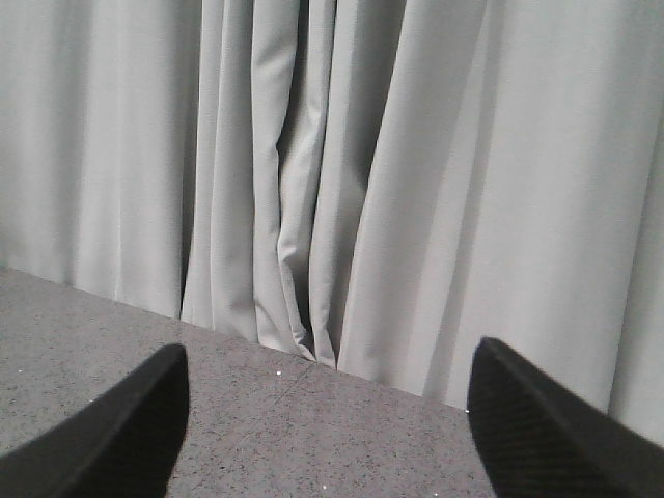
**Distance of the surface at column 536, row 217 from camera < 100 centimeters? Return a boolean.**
True

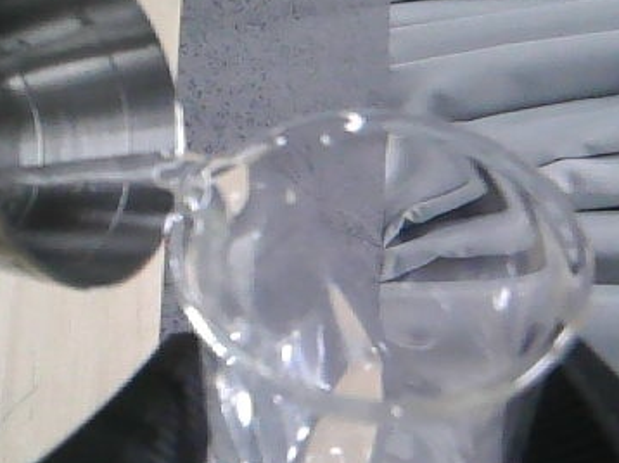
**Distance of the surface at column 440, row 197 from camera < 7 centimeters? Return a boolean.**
False

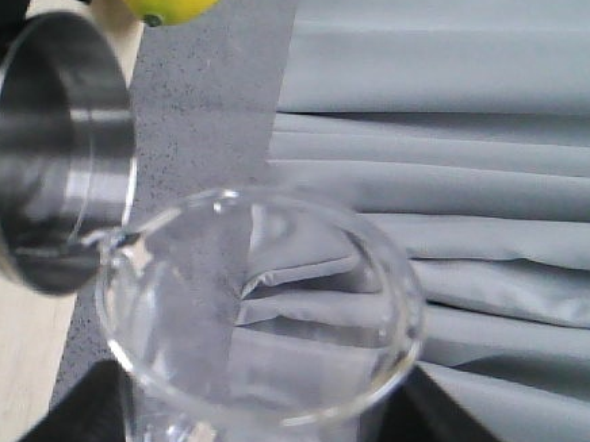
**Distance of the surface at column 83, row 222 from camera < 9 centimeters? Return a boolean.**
False

